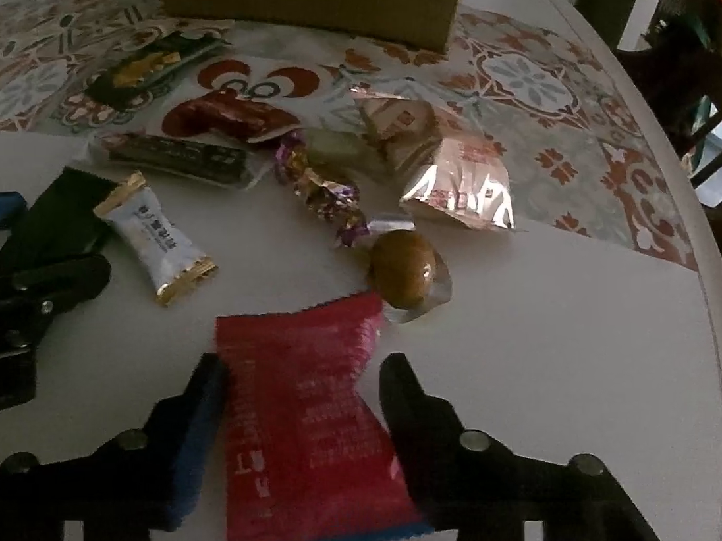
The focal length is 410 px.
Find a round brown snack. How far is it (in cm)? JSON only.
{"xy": [401, 274], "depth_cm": 13.6}
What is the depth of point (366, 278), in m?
0.150
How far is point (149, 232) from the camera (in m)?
0.148
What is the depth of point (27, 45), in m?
0.289
